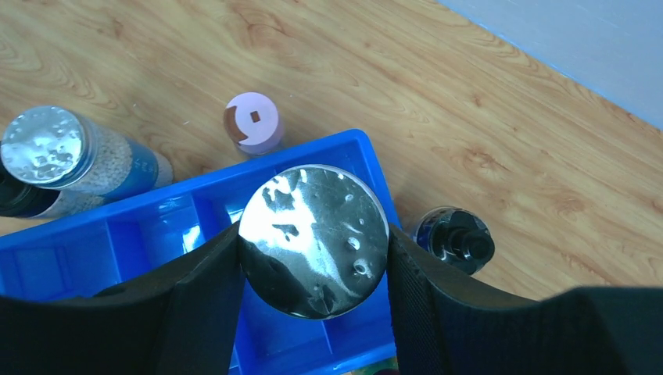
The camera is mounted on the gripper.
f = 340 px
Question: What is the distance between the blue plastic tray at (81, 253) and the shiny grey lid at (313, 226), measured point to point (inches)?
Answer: The estimated distance from the shiny grey lid at (313, 226) to the blue plastic tray at (81, 253) is 14.0 in.

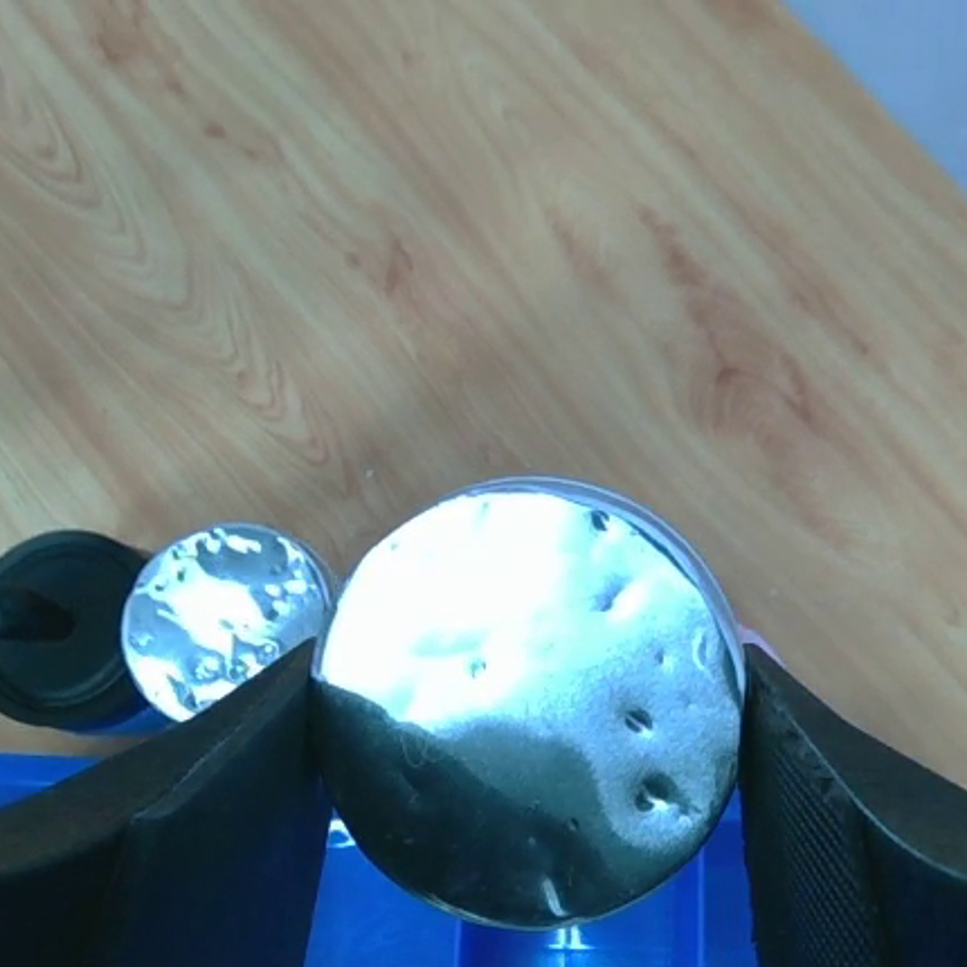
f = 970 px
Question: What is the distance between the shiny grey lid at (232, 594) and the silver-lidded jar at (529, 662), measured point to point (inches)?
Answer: The estimated distance from the silver-lidded jar at (529, 662) to the shiny grey lid at (232, 594) is 6.5 in.

